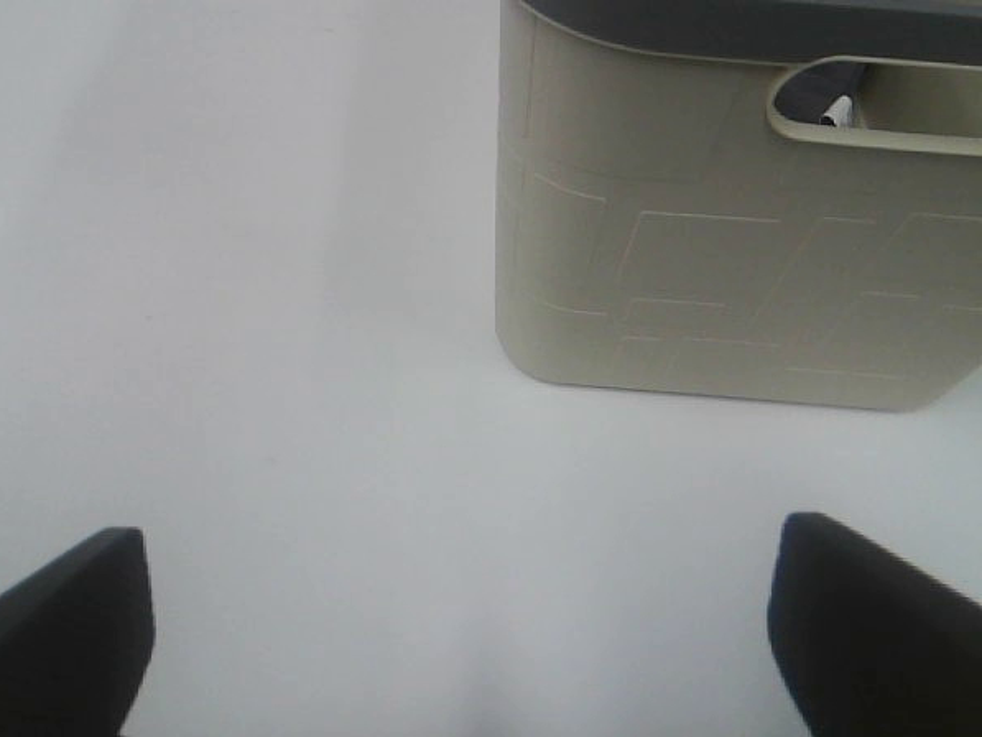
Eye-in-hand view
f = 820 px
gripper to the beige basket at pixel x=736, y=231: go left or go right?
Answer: Right.
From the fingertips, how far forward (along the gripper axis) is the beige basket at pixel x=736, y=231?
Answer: 16.7 centimetres.
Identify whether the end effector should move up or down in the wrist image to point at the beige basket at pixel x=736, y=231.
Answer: Up.
